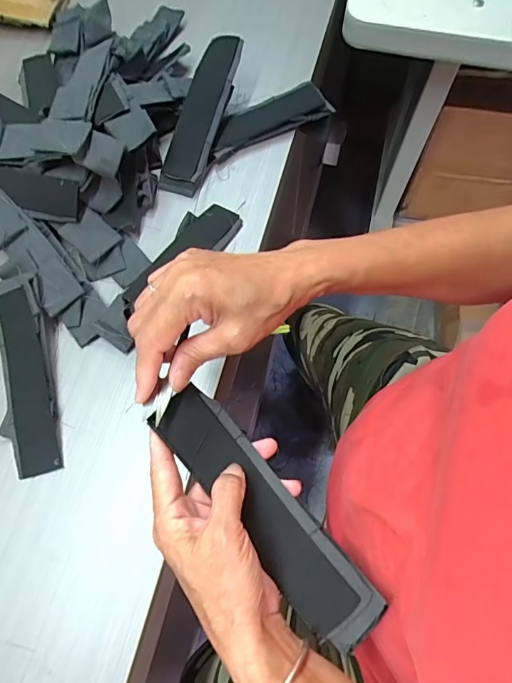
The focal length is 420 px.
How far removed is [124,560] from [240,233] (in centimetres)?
35.6

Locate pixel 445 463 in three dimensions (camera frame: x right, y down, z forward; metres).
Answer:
(0.111, 0.072, 0.248)

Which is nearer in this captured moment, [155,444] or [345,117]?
[155,444]

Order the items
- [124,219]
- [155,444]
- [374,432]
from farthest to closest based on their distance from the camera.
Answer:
[124,219]
[374,432]
[155,444]

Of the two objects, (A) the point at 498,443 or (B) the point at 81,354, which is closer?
(A) the point at 498,443

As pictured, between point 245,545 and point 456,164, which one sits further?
point 456,164

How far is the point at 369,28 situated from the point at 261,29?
14.03 inches

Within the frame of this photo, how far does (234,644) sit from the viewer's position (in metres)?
0.230

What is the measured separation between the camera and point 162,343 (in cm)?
25.5

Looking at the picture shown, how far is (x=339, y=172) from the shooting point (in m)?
1.251

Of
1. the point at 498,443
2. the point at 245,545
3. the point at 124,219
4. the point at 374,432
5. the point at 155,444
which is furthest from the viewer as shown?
the point at 124,219

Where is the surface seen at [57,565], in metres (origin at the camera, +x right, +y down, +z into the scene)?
(-0.179, 0.202, 0.378)

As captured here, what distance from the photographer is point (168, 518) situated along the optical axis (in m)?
0.262

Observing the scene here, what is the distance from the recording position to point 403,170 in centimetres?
102.2

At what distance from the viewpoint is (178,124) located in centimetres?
50.3

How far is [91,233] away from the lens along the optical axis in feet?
1.496

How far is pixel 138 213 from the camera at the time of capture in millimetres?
483

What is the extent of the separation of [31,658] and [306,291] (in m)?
0.378

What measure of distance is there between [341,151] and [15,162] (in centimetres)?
96.8

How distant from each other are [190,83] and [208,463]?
45.9 cm

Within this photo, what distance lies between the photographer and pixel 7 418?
40.9cm

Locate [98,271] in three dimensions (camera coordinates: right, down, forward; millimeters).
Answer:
(-175, -78, 463)

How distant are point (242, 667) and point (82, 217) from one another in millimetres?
424
